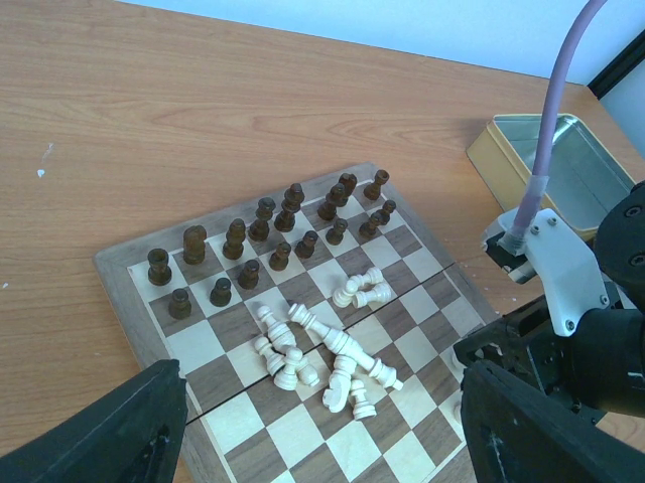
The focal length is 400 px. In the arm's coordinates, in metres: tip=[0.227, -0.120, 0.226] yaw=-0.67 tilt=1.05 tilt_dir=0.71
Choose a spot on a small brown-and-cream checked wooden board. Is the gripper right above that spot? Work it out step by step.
Small brown-and-cream checked wooden board: pixel (256, 432)
Going straight down, the gripper lands at: (231, 459)
Error right in the picture ≈ 0.014 m
Error up in the picture ≈ 0.016 m
Picture right, in the arm's axes = (cos(yaw), sin(yaw)) = (cos(-0.67), sin(-0.67)) = (0.784, -0.621)
Picture up, in the arm's axes = (-sin(yaw), cos(yaw)) = (0.621, 0.784)
Move = error right * picture right + error up * picture up = 0.014 * (0.784, -0.621) + 0.016 * (0.621, 0.784) = (0.021, 0.004) m
Goal = tip + move = (0.227, -0.120) + (0.021, 0.004) = (0.248, -0.116) m
Distance to move = sqrt(0.021^2 + 0.004^2) = 0.021 m
Lined up (within 0.02 m)? 0.021 >= 0.02, so no
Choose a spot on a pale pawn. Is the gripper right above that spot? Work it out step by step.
Pale pawn: pixel (381, 294)
Going straight down, the gripper lands at: (231, 459)
Error right in the picture ≈ 0.106 m
Error up in the picture ≈ 0.124 m
Picture right, in the arm's axes = (cos(yaw), sin(yaw)) = (cos(-0.67), sin(-0.67)) = (0.784, -0.621)
Picture up, in the arm's axes = (-sin(yaw), cos(yaw)) = (0.621, 0.784)
Move = error right * picture right + error up * picture up = 0.106 * (0.784, -0.621) + 0.124 * (0.621, 0.784) = (0.160, 0.031) m
Goal = tip + move = (0.227, -0.120) + (0.160, 0.031) = (0.387, -0.089) m
Distance to move = sqrt(0.160^2 + 0.031^2) = 0.163 m
Lined up (within 0.02 m)? 0.163 >= 0.02, so no
